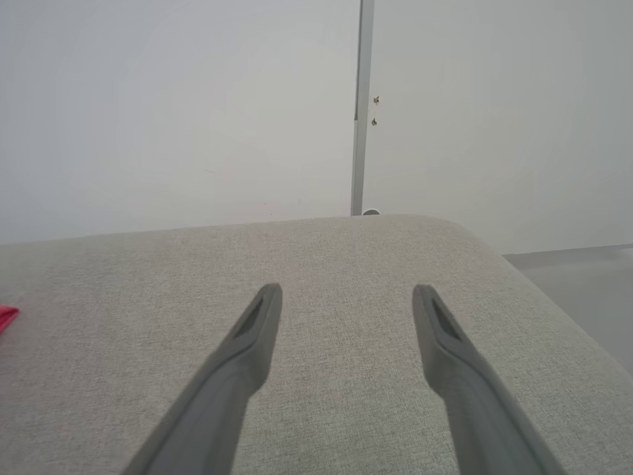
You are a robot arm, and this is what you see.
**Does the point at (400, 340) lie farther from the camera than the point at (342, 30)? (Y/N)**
N.

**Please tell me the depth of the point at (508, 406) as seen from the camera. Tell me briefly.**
Measured from the camera, the point at (508, 406) is 2.5 in away.

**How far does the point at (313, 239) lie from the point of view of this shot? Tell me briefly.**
Looking through the camera, the point at (313, 239) is about 15.0 in away.

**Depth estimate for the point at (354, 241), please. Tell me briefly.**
The estimated depth of the point at (354, 241) from the camera is 15.0 in.

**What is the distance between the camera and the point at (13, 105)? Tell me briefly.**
The depth of the point at (13, 105) is 18.2 in.

